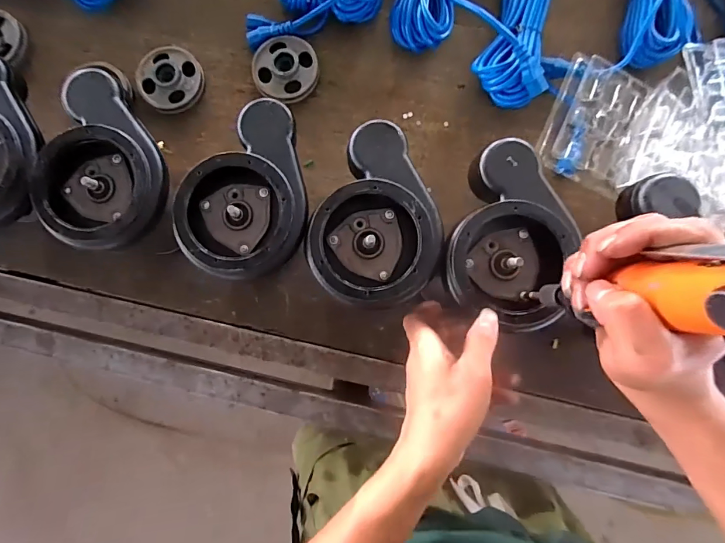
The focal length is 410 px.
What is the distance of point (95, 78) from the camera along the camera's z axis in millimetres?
365

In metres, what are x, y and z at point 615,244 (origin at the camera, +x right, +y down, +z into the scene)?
(0.139, -0.015, 0.246)

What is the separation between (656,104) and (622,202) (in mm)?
195

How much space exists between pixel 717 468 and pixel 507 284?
182 mm

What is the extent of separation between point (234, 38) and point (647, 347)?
0.601m

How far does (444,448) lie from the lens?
306 mm

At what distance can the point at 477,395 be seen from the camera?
1.058 ft

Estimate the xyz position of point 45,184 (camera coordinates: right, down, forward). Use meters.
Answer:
(-0.298, -0.082, 0.353)

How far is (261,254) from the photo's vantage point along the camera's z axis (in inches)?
14.14

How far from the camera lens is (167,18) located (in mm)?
572

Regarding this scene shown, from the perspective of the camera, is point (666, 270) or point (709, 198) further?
point (709, 198)

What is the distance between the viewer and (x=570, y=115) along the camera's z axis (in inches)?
21.75

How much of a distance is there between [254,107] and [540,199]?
0.898 feet

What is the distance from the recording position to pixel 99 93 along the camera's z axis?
36.4cm

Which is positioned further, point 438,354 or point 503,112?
point 503,112

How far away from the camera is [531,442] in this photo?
21.85 inches

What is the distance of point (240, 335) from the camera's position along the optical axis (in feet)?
1.728

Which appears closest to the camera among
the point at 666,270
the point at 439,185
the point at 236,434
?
the point at 666,270

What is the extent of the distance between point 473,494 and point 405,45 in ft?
1.901

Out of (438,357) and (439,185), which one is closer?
(438,357)

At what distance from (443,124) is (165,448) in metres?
1.486

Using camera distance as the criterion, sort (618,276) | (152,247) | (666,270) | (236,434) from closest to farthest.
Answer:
(666,270) < (618,276) < (152,247) < (236,434)

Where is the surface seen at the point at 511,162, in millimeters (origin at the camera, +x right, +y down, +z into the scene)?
(130, -97, 383)
